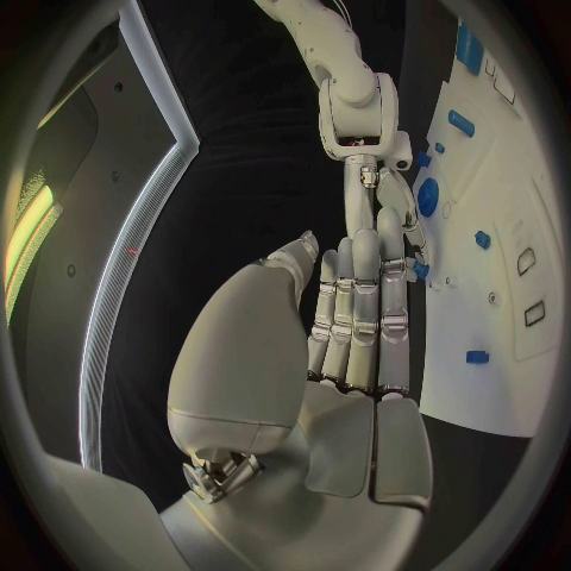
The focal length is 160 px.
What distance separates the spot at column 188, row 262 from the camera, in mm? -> 888 mm
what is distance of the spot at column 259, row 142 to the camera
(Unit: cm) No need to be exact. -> 104 cm
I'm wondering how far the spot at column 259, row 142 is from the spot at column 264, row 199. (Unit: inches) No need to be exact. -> 20 in
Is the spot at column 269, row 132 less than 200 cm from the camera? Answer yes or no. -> yes
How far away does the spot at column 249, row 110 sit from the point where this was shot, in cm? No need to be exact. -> 106 cm
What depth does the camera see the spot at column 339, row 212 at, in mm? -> 759 mm
